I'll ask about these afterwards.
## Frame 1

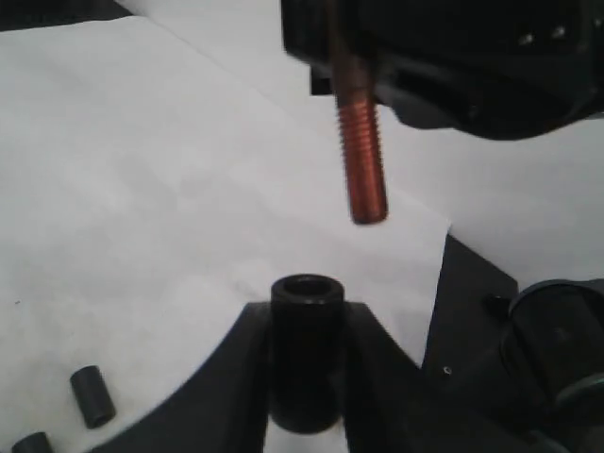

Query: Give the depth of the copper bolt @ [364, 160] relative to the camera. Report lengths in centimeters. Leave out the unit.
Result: 9.9
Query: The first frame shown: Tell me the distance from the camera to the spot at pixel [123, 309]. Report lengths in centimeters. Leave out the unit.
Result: 36.6
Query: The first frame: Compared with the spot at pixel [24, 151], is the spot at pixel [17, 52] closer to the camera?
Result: No
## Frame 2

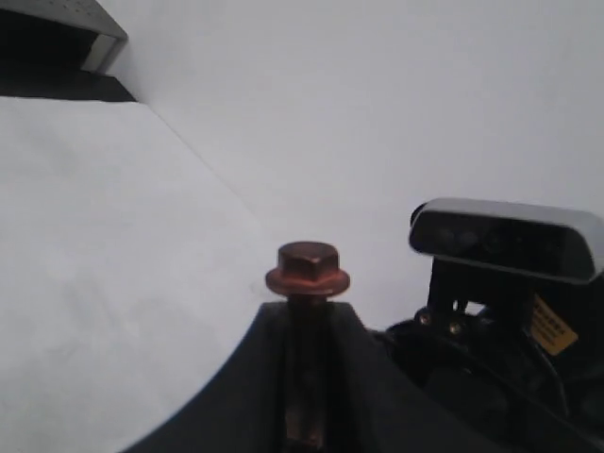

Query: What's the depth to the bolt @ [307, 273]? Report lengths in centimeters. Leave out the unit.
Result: 10.7
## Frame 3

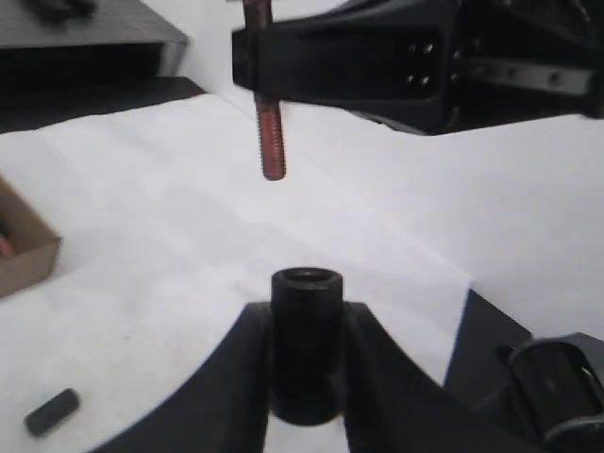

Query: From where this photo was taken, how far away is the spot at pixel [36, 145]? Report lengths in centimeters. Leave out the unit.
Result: 56.8
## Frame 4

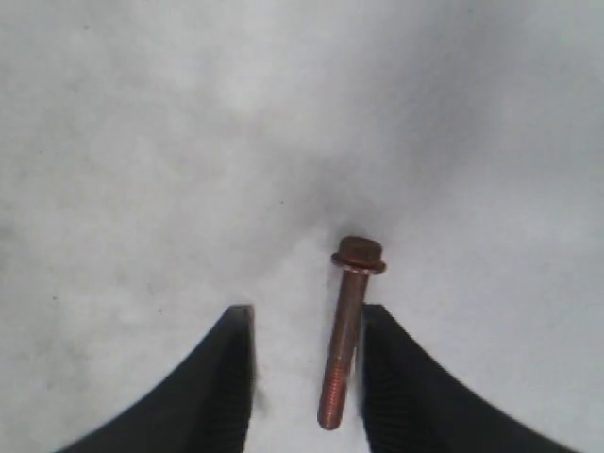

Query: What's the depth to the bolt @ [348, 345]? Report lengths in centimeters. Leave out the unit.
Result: 17.4
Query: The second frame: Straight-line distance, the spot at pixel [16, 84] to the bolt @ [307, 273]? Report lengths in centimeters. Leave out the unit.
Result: 64.7
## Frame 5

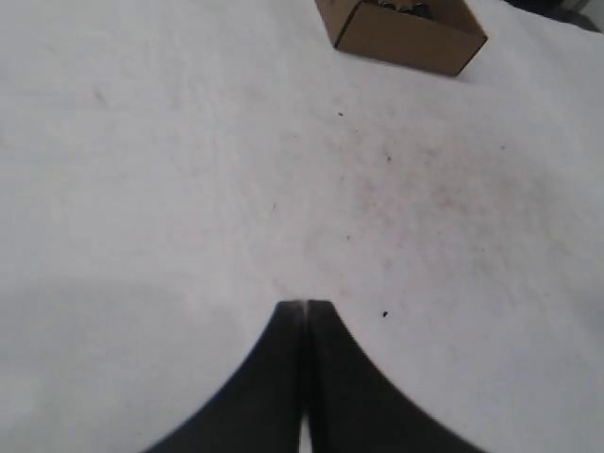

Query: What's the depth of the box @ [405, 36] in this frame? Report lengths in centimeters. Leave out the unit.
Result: 43.3
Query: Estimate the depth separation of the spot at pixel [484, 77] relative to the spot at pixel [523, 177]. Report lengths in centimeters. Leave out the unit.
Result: 9.0
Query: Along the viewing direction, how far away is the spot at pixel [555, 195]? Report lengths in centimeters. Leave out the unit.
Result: 44.0
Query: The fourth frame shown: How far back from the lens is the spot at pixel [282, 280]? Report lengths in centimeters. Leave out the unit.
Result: 17.4
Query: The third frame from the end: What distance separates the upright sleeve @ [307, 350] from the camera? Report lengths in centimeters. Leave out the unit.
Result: 10.3
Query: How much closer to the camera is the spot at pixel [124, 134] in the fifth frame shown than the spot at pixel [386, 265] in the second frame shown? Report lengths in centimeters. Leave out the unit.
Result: 41.1
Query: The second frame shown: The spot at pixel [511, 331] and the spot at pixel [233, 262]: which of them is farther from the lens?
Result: spot at pixel [233, 262]
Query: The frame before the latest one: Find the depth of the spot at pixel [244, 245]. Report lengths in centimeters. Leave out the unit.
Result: 17.1
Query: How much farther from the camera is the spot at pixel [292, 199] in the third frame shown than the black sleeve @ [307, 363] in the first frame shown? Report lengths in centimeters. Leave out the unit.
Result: 61.3
